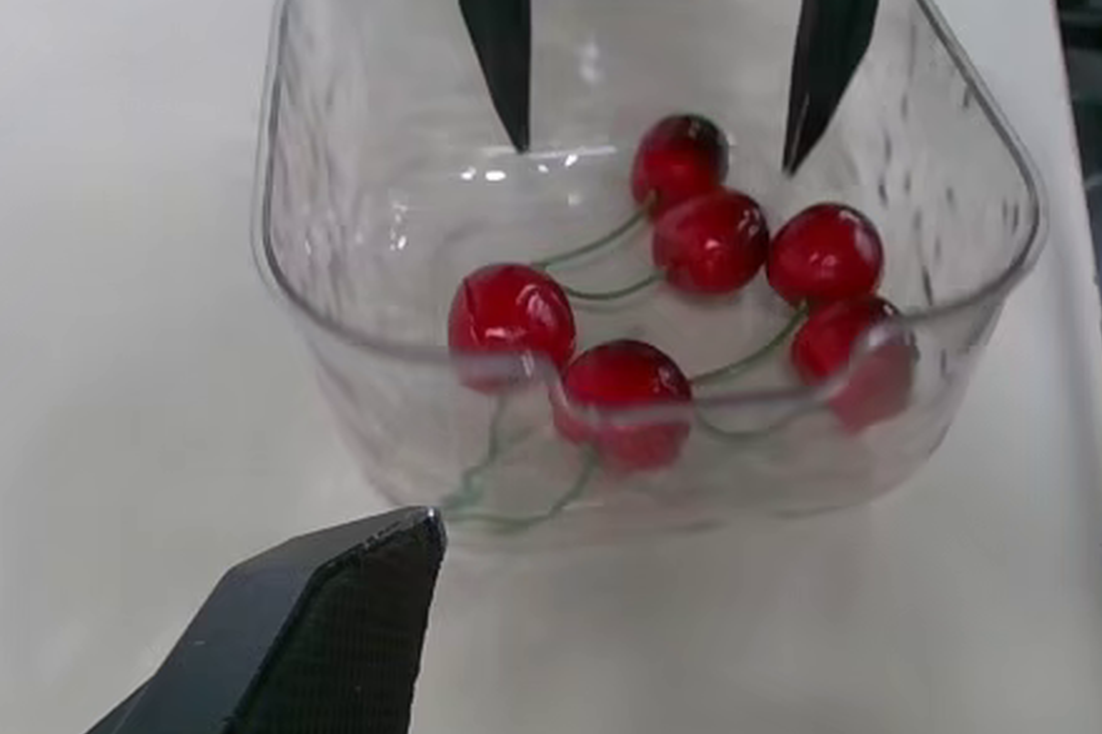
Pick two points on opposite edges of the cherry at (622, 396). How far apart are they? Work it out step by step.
Real size ≈ 3.1 cm
Edges: (622, 341), (622, 469)
Size in pixels = 469 − 341 = 128 px
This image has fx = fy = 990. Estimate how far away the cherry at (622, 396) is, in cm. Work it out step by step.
Distance from the camera = focal length × real size ÷ size in pixels = 990 × 3.1 ÷ 128 = 24.0 cm
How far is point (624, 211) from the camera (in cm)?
29.2
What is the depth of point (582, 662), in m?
0.212
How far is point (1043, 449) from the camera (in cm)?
25.5
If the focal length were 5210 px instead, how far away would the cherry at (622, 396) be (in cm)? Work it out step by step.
Distance from the camera = focal length × real size ÷ size in pixels = 5210 × 3.1 ÷ 128 = 126.2 cm
